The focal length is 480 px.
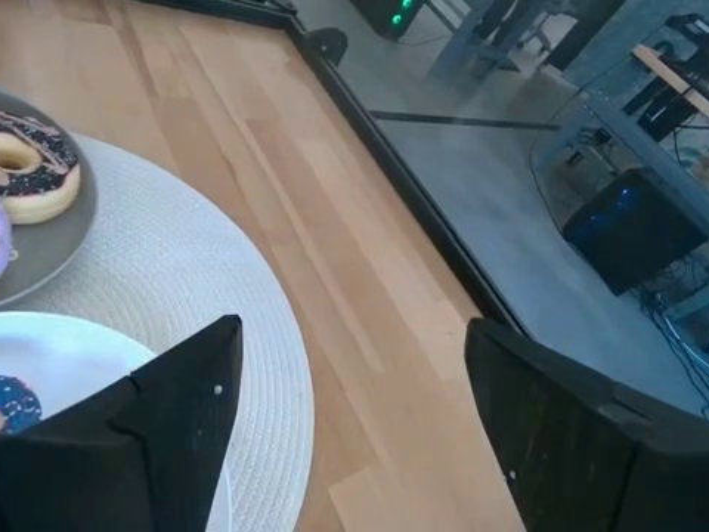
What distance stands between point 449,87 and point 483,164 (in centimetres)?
76.6

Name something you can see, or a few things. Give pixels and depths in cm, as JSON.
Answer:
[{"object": "white plate", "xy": [36, 355], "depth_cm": 23.9}]

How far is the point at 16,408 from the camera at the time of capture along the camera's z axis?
8.40 inches

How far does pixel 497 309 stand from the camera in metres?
0.479

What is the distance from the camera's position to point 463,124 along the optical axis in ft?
9.421

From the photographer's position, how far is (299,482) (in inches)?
11.18

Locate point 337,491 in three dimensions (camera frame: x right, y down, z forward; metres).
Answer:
(-0.011, 0.139, 0.297)

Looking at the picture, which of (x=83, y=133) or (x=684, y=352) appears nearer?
(x=83, y=133)

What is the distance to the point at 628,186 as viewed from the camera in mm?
2426

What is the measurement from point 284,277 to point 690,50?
3036mm

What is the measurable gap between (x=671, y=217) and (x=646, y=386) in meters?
0.787

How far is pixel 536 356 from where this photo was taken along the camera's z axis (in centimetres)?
8.7

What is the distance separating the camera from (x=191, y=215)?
1.191 feet

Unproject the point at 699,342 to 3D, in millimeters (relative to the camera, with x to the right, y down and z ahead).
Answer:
(1747, 387, 2592)

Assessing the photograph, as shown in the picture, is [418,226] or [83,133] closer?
[83,133]

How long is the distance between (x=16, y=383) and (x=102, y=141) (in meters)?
0.216

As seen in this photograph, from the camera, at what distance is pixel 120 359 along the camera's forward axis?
0.840 feet

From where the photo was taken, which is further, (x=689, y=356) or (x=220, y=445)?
(x=689, y=356)
